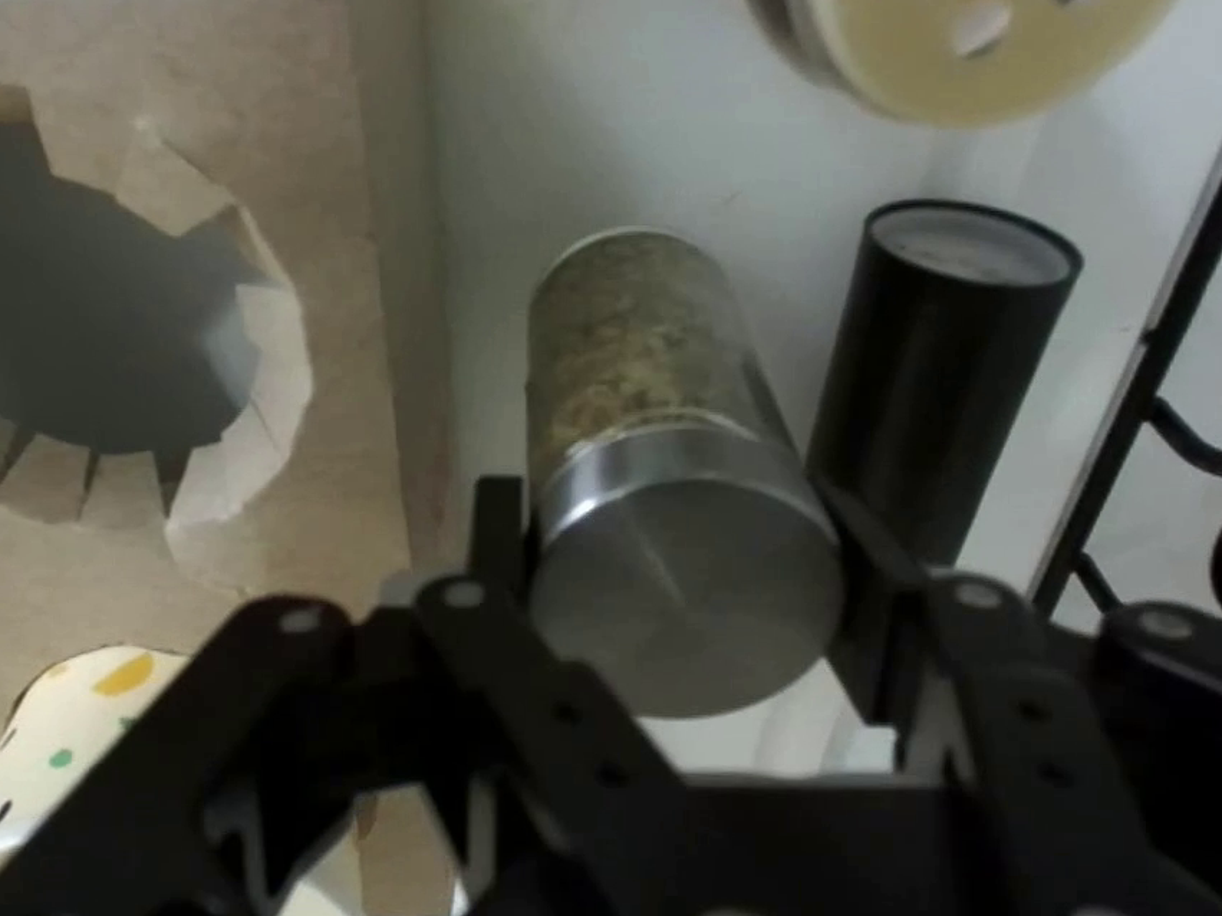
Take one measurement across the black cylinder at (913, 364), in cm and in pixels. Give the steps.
Actual size ≈ 4.0 cm
Endpoints: (837, 331), (1018, 409)
Size in pixels = √((1018 - 837)² + (409 - 331)²) = 197 px
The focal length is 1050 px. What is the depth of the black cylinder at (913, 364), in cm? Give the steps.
Depth = focal length · actual size / size in pixels = 1050 · 4.0 / 197 = 21.3 cm
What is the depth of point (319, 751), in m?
0.114
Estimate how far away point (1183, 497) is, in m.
0.339
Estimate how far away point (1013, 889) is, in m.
0.073
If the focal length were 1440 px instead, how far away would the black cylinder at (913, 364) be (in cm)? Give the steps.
Depth = focal length · actual size / size in pixels = 1440 · 4.0 / 197 = 29.2 cm
